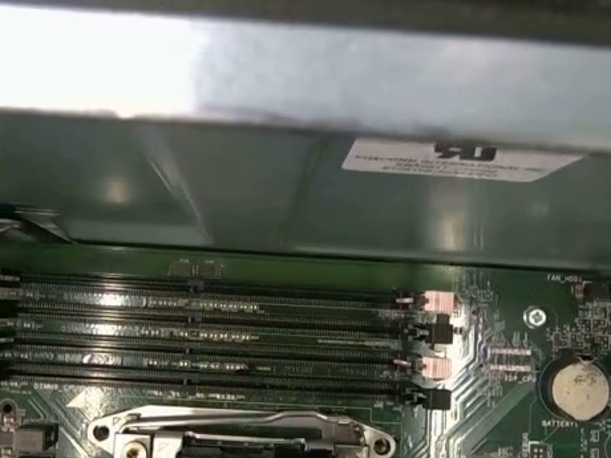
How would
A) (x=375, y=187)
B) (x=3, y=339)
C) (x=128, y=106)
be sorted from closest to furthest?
(x=128, y=106)
(x=375, y=187)
(x=3, y=339)

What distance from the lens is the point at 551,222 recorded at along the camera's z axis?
11.3 cm

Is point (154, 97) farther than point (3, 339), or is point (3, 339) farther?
point (3, 339)

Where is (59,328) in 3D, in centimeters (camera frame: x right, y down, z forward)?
(-8.2, 3.3, 16.8)

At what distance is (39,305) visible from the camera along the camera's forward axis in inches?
6.61

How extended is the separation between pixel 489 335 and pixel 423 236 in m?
0.065

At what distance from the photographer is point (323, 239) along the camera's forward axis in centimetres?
15.5

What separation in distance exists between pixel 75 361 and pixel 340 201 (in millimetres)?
115

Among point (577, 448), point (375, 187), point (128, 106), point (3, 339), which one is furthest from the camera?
point (577, 448)

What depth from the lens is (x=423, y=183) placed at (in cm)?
9.0

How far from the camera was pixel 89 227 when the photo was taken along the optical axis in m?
0.160

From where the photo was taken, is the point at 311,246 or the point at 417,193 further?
the point at 311,246

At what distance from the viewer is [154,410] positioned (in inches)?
6.60

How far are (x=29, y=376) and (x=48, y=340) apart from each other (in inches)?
0.52

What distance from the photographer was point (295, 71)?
3.3 cm

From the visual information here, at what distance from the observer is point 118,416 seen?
16.6 cm

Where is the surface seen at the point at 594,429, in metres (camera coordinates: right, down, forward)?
(0.100, 0.070, 0.183)

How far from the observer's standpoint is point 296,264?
0.179 metres

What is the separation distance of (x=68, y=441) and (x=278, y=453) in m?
0.072

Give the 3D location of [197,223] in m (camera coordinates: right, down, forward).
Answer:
(-0.029, -0.001, 0.142)

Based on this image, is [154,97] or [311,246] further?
[311,246]

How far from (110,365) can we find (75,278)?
3.2 centimetres

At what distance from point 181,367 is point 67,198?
0.070 meters
